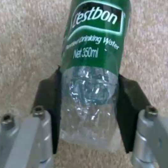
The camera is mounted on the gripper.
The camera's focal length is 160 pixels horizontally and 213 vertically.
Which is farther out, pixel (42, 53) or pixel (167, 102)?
pixel (167, 102)
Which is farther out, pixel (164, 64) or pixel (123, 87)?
pixel (164, 64)
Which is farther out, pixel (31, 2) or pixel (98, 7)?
pixel (31, 2)
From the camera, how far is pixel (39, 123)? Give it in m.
0.076m
